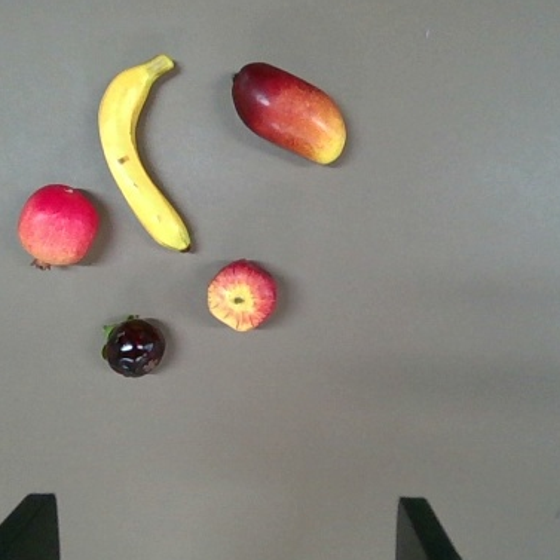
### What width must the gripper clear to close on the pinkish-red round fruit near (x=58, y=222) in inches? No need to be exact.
3 inches

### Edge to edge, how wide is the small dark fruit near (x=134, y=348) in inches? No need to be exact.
2 inches

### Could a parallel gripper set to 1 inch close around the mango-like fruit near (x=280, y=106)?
no

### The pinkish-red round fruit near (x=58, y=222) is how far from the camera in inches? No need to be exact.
21 inches

